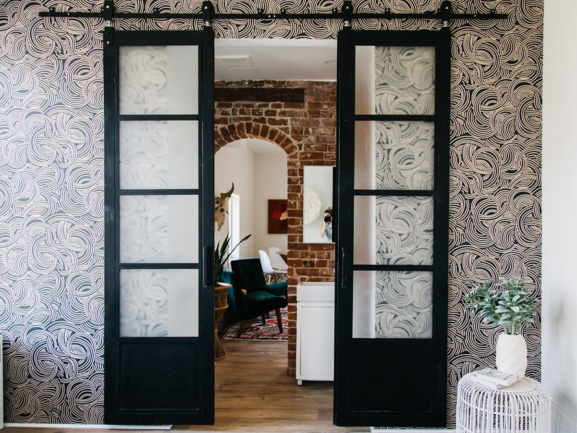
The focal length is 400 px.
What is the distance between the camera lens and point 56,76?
8.46 ft

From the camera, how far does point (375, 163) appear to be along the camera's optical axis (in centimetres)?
256

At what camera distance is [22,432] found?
8.29 ft

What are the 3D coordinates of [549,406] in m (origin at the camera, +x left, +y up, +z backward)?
(-1.35, -0.98, -2.06)

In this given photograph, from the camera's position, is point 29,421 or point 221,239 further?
point 221,239

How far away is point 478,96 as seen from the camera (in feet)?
8.35

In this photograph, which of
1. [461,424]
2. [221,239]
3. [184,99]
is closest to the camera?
[461,424]

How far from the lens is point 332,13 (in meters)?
2.55

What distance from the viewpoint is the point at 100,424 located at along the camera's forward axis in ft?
8.47

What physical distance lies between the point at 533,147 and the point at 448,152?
541mm

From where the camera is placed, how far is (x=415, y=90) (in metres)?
2.56

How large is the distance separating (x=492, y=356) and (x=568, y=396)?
0.42 meters

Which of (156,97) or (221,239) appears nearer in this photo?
(156,97)

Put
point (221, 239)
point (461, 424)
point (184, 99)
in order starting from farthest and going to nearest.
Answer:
point (221, 239)
point (184, 99)
point (461, 424)

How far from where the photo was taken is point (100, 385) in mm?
2579

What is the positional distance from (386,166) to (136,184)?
5.30ft

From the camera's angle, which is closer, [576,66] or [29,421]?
[576,66]

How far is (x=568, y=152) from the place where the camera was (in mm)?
2262

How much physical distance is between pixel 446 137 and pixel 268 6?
141cm

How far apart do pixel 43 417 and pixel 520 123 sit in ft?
11.9

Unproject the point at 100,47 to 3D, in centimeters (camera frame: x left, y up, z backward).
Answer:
(122, 109, -257)

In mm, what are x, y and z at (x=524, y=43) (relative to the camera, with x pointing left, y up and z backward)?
(-1499, 1103, -2539)

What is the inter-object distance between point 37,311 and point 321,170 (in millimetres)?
2573
